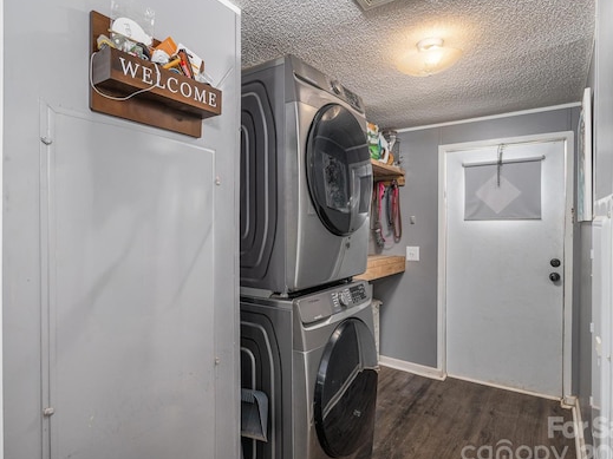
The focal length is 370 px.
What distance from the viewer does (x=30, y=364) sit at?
80 cm

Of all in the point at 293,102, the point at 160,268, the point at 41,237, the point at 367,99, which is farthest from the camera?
the point at 367,99

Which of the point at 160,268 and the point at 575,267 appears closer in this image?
the point at 160,268

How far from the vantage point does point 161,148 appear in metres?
1.09

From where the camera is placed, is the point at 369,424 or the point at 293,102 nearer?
the point at 293,102

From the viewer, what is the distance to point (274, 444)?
1.50 metres

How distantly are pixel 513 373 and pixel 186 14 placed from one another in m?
3.33

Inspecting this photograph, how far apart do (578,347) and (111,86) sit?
10.7 ft

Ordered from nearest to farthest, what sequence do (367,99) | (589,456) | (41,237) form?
(41,237), (589,456), (367,99)

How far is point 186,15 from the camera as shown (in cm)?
121

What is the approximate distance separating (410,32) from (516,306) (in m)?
2.33

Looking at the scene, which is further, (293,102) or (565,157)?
(565,157)

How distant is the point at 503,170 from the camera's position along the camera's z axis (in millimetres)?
3055

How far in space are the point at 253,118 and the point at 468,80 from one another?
1534mm

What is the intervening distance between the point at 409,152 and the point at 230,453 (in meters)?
2.88

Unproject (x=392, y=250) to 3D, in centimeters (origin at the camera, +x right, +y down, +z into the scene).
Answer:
(82, 20, 355)

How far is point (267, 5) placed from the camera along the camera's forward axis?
4.92ft

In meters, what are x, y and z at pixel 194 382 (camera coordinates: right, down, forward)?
(-0.38, 0.52, 1.21)

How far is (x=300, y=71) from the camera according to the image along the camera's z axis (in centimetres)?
154

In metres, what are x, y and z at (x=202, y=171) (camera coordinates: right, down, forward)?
(-0.35, -0.20, 1.23)

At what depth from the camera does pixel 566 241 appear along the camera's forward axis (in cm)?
284

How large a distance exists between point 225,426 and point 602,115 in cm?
165

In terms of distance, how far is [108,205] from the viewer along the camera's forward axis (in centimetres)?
95
